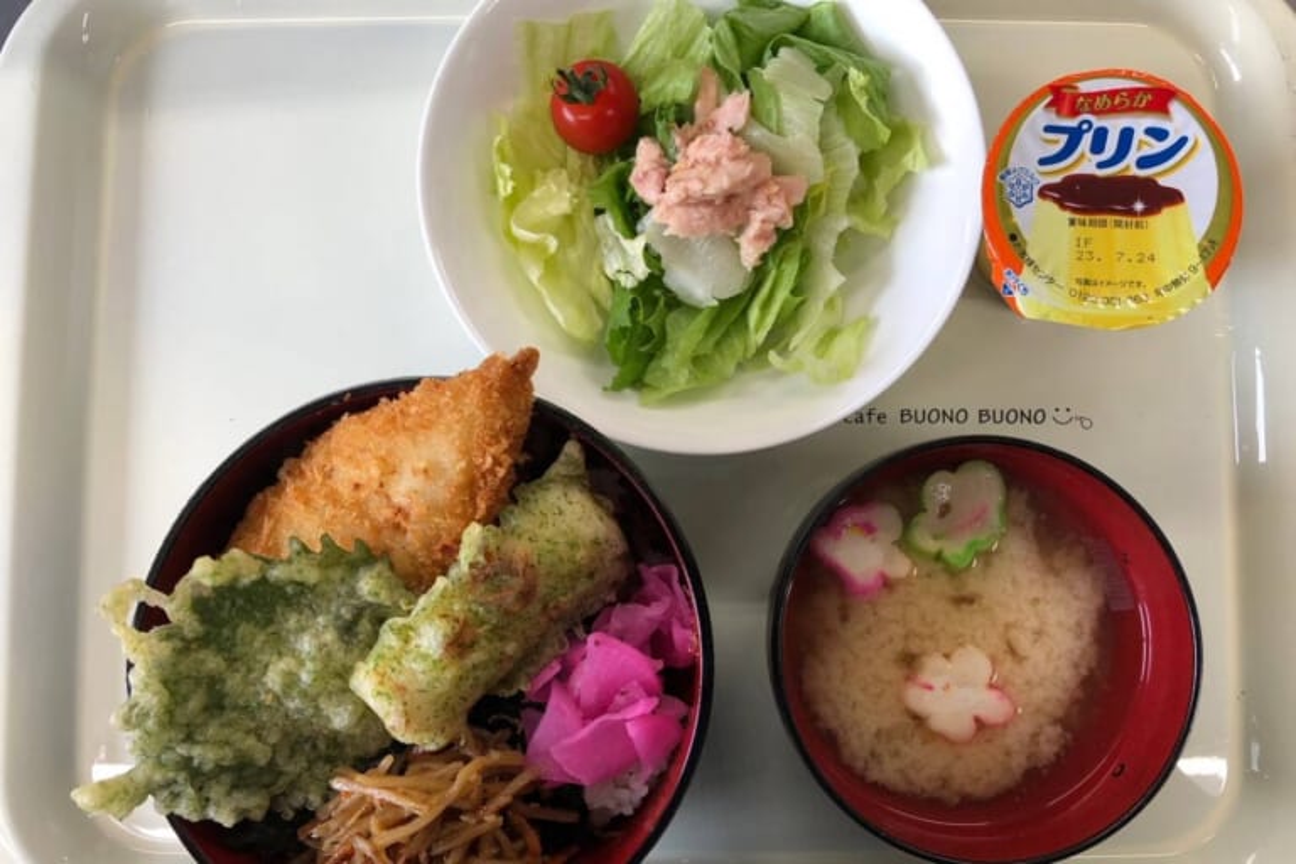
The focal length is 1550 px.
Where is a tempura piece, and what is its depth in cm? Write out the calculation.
Position in the image: (496, 606)
Opposite edges: (388, 731), (598, 498)
Size in pixels = √((598 - 388)² + (731 - 498)²) = 314 px
True size ≈ 7.6 cm
Distance from the camera = focal length · true size / size in pixels = 1550 · 7.6 / 314 = 37.5 cm
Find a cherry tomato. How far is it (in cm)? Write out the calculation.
Position in the image: (594, 107)
Opposite edges: (579, 61), (610, 151)
Size in pixels = √((610 - 579)² + (151 - 61)²) = 95 px
True size ≈ 2.8 cm
Distance from the camera = focal length · true size / size in pixels = 1550 · 2.8 / 95 = 45.7 cm
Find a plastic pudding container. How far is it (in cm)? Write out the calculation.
Position in the image: (1109, 201)
Opposite edges: (998, 292), (1210, 120)
Size in pixels = √((1210 - 998)² + (292 - 120)²) = 273 px
True size ≈ 7.7 cm
Distance from the camera = focal length · true size / size in pixels = 1550 · 7.7 / 273 = 43.7 cm
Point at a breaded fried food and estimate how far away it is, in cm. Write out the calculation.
Position in the image: (405, 473)
Opposite edges: (247, 550), (534, 395)
Size in pixels = √((534 - 247)² + (550 - 395)²) = 326 px
True size ≈ 8.3 cm
Distance from the camera = focal length · true size / size in pixels = 1550 · 8.3 / 326 = 39.5 cm
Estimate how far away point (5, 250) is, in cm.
46.7
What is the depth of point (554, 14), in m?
0.457
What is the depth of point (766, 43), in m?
0.465
